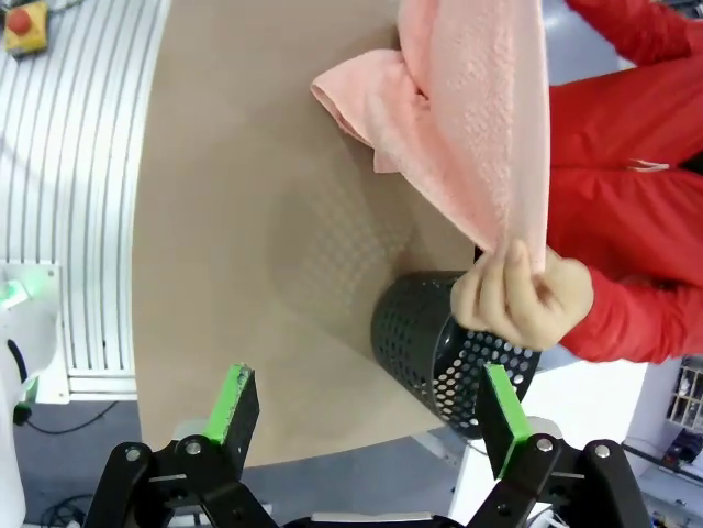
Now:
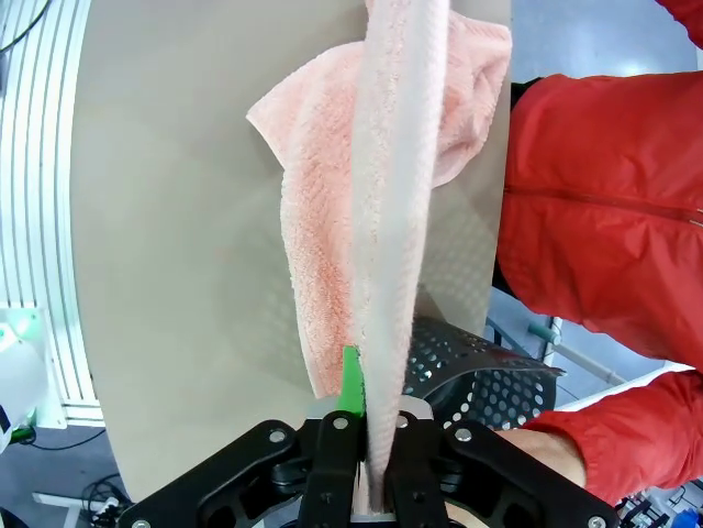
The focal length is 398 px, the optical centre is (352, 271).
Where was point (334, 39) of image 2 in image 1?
[366, 47]
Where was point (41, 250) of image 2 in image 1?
[69, 207]
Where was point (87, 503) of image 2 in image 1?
[46, 527]
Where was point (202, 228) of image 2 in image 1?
[260, 179]
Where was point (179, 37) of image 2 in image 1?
[252, 25]
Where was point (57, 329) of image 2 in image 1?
[73, 291]
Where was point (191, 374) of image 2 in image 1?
[235, 316]
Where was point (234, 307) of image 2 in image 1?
[281, 252]
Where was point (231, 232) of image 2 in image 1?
[284, 185]
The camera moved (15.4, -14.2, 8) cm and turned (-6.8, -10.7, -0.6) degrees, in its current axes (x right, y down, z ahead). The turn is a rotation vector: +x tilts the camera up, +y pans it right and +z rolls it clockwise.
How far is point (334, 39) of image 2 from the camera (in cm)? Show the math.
In image 1: (366, 47)
Lens distortion: too large to triangulate
Estimated depth: about 44.1 cm
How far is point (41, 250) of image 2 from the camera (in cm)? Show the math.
In image 1: (69, 207)
Lens distortion: too large to triangulate
Estimated depth: about 51.2 cm
